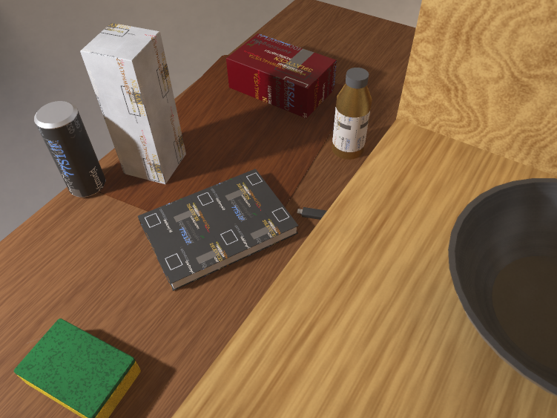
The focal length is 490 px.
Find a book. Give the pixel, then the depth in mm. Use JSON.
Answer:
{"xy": [216, 227], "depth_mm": 634}

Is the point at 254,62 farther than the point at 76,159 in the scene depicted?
Yes

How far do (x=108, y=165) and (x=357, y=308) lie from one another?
0.587 metres

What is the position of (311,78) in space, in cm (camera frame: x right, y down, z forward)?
(5.3, -20.7, 77.4)

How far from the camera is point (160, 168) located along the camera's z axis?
68.5 cm

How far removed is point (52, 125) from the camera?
23.37 inches

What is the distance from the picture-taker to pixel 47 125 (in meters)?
0.594

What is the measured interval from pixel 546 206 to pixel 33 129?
1.830 m

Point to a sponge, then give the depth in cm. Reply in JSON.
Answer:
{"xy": [78, 371], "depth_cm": 49.7}

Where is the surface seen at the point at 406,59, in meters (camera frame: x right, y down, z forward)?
(0.240, -0.279, 0.913)

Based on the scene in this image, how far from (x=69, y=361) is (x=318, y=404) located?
14.91 inches

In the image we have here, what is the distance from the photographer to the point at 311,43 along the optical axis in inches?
37.55

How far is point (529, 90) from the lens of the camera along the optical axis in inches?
10.95

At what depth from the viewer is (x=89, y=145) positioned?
65.0 centimetres

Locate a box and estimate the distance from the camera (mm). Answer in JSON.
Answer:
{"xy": [136, 99], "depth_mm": 597}

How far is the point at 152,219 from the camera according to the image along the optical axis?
25.38 inches

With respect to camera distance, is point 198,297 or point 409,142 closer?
point 409,142

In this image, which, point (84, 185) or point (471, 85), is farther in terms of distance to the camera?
point (84, 185)

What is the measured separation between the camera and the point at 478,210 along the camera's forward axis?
0.247 meters

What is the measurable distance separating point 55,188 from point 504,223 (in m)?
1.545
